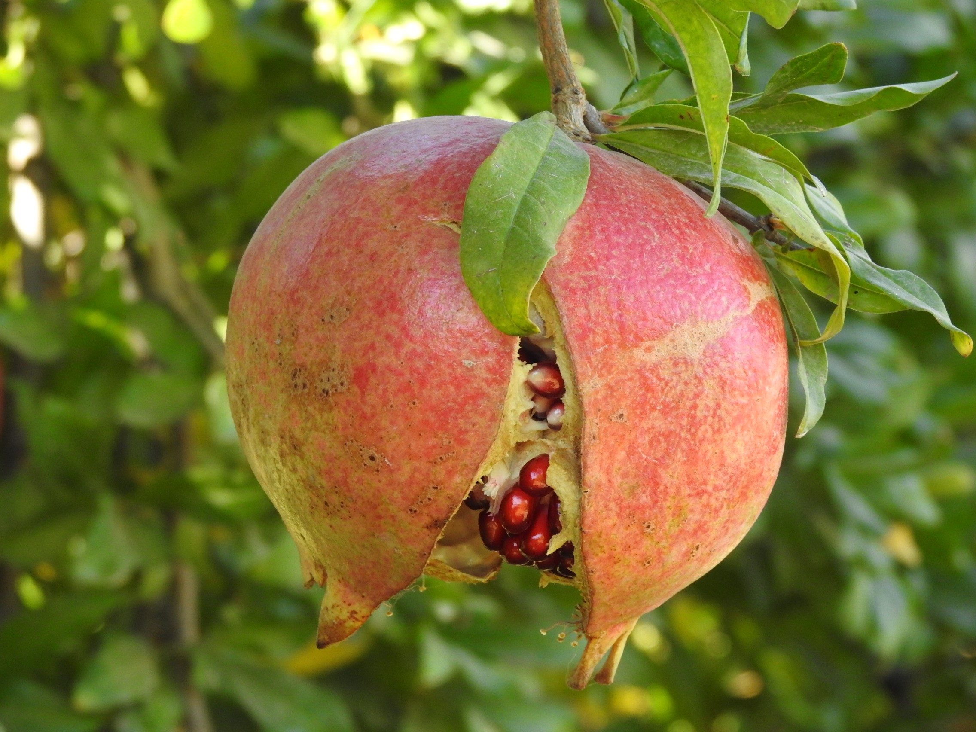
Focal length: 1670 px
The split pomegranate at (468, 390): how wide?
around 10.1cm
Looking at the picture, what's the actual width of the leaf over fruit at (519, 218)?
around 1.7cm
